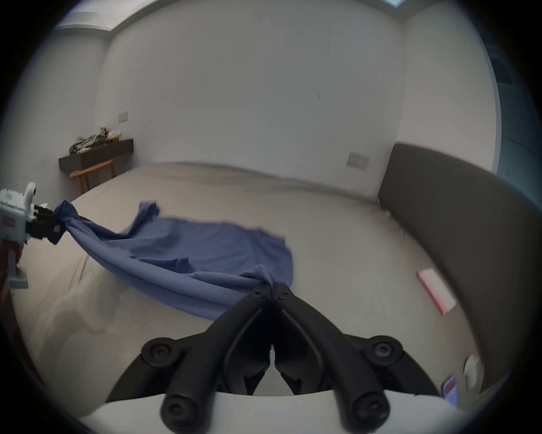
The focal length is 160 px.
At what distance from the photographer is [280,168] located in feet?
3.724

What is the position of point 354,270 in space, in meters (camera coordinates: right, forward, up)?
(0.252, 0.427, -0.161)

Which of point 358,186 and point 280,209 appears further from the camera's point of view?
point 358,186

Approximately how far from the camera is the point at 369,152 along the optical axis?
3.273 ft

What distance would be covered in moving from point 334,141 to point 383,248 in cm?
80.3

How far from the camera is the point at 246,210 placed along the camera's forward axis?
64.8cm

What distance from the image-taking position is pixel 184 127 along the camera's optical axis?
1015mm

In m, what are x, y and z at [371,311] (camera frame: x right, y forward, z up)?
(0.250, 0.303, -0.233)

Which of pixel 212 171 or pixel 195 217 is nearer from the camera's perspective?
pixel 195 217

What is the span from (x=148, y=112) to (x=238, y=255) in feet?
5.021

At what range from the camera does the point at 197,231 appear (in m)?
0.455

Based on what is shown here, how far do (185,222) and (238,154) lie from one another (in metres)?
0.787

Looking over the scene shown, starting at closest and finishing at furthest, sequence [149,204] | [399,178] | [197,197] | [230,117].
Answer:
[149,204]
[197,197]
[399,178]
[230,117]

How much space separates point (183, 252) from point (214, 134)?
98.8 cm

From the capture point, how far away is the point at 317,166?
1104 millimetres

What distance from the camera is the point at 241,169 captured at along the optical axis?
115.6cm

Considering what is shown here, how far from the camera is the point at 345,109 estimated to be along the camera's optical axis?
875 millimetres

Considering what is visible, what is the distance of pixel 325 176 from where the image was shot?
1.132 m

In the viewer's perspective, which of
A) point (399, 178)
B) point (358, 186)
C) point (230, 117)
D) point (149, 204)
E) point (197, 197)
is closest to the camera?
point (149, 204)

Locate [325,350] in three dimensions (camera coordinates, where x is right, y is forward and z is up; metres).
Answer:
(0.022, 0.047, -0.052)

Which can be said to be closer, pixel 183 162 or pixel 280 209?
pixel 280 209

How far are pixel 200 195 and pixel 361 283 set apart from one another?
732mm

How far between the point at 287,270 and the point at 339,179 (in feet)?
3.214
